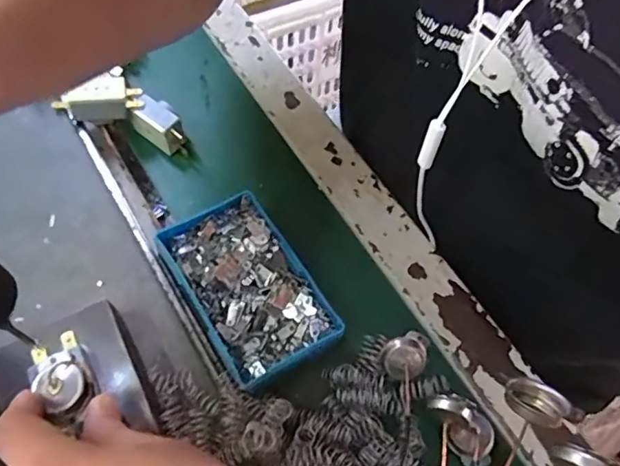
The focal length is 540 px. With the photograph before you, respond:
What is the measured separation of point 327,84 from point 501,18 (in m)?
0.577

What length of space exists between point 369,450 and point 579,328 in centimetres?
13.1

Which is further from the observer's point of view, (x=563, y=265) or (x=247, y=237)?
(x=247, y=237)

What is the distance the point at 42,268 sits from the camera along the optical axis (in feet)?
1.058

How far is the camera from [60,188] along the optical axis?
0.338 metres

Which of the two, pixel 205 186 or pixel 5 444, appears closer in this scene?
pixel 5 444

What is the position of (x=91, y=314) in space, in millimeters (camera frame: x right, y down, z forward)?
(-115, 43, 282)

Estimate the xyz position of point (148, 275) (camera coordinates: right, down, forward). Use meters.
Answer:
(-0.096, 0.025, 0.319)

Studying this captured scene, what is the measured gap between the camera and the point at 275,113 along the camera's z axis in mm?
419

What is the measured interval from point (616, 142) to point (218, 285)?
22.5cm

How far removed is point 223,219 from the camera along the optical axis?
35.4 centimetres

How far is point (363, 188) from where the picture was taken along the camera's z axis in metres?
0.388

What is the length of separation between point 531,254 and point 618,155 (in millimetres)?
103

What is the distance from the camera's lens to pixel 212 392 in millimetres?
284

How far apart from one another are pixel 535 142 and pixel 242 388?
199 mm

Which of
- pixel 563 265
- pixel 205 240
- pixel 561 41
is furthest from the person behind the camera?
pixel 205 240

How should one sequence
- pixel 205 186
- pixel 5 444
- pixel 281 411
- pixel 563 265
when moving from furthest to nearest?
pixel 205 186 > pixel 563 265 > pixel 281 411 > pixel 5 444

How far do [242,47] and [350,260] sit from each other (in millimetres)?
200

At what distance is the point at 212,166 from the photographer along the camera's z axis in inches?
15.73

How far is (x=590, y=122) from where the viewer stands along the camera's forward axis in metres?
0.235

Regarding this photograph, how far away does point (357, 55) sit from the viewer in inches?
14.75

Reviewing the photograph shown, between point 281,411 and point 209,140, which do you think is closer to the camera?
point 281,411

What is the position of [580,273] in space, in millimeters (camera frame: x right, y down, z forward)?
(149, 23, 302)
